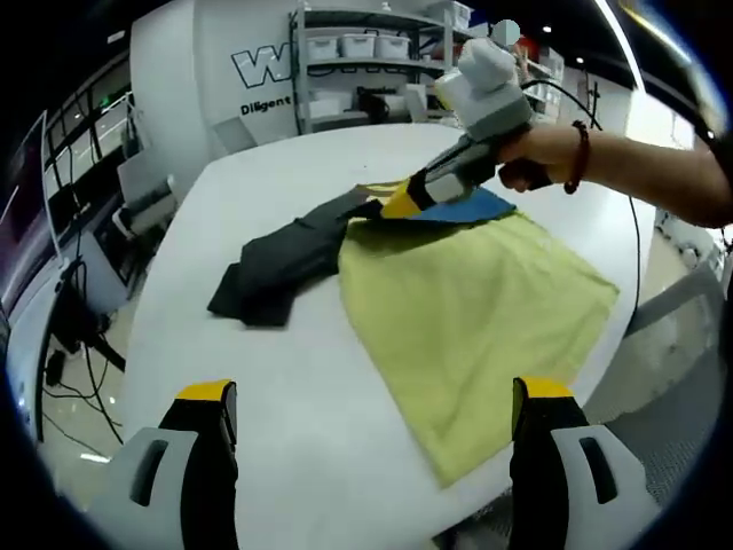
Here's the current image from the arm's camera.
Q: quick q: the counter at (x=275, y=378) farther from cam than the whole shirt at (x=458, y=287)? Answer yes or no.
A: No
Q: Depth-wise, how much farther is the spot at pixel (x=454, y=141) than the spot at pixel (x=529, y=139) in cm?
A: 63.5
Q: How far is the counter at (x=275, y=378) away from the whole shirt at (x=458, y=287) in cm?
A: 20.5
